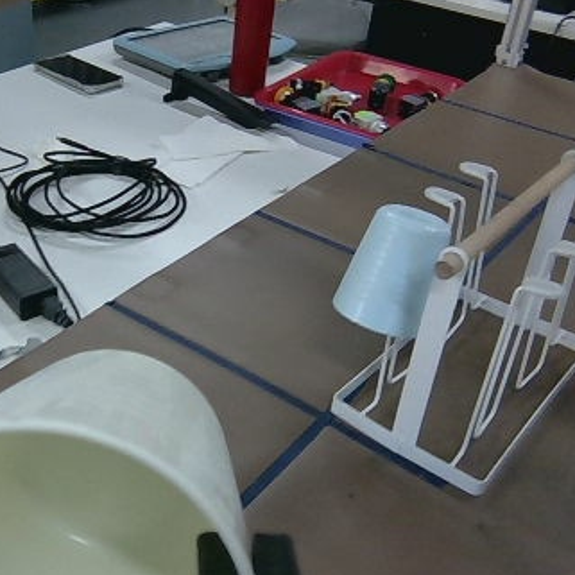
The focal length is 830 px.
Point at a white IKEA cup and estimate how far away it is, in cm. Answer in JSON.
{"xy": [386, 283], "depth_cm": 60.6}
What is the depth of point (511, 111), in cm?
121.7
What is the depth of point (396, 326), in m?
0.609
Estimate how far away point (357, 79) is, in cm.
145.8
